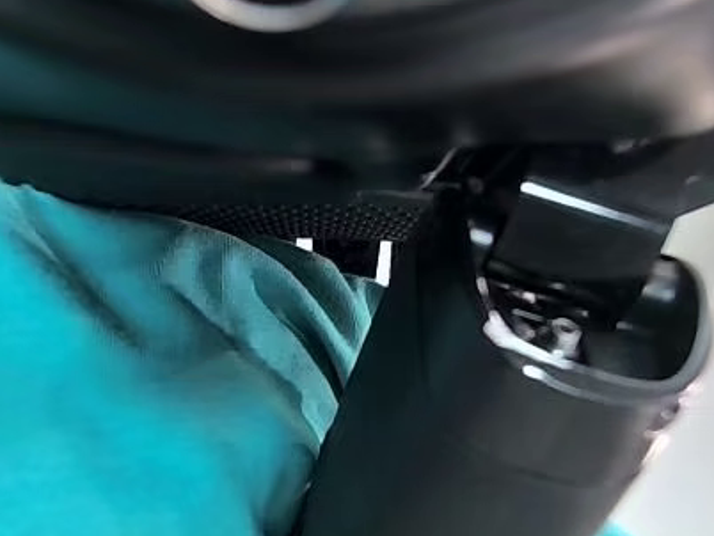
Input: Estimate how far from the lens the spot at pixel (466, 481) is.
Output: 6.8 cm or so.
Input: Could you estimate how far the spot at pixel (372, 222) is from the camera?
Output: 9.6 cm or so.
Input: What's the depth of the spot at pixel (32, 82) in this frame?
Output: Approximately 6.3 cm.
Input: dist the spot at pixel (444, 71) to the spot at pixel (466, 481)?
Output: Best guess: 4.9 cm.
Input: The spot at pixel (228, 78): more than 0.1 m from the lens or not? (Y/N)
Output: N.
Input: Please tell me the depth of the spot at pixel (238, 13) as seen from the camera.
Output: 5.9 cm.
